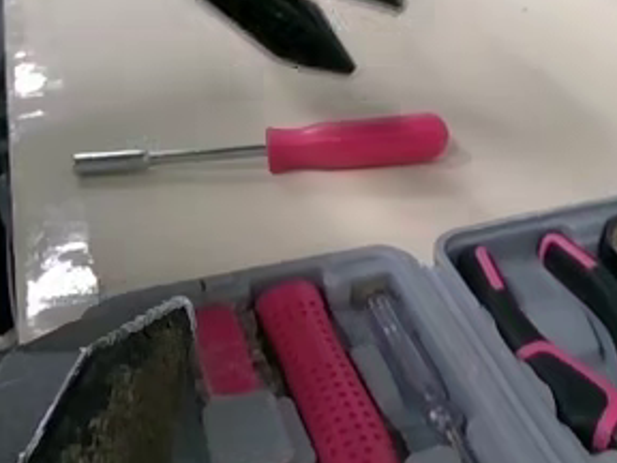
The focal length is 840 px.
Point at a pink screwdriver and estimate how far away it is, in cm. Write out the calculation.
Pixel: (393, 138)
Edge pixels: (76, 169), (449, 136)
Apparent span = sqrt((449 - 76)^2 + (169 - 136)^2) = 374 px
Actual span: about 17.6 cm
Depth = focal length * actual span / apparent span = 840 * 17.6 / 374 = 39.5 cm
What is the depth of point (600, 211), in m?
0.339
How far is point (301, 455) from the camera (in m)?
0.249
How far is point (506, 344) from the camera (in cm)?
28.7
